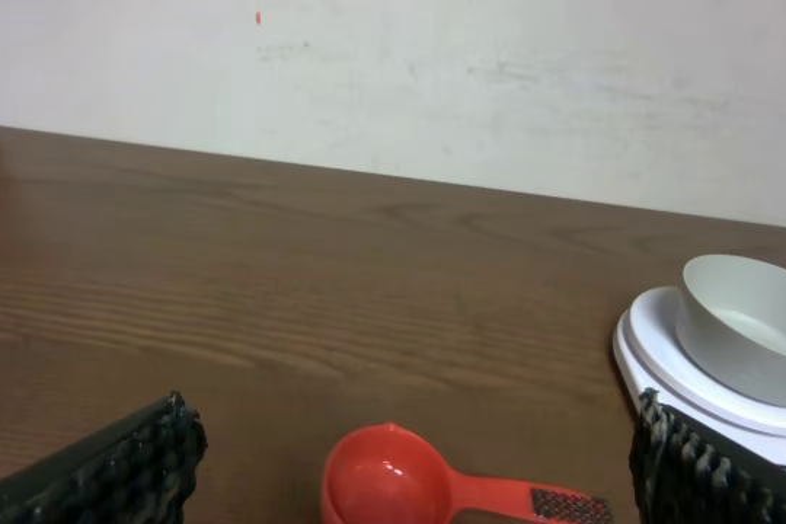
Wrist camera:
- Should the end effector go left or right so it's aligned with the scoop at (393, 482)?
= left
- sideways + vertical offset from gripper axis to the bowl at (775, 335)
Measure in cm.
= 26.1 right / 12.8 down
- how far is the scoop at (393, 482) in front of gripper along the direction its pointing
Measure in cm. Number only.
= 10.1
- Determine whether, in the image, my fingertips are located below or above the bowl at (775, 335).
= below
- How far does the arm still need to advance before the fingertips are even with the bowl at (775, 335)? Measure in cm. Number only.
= 21.7
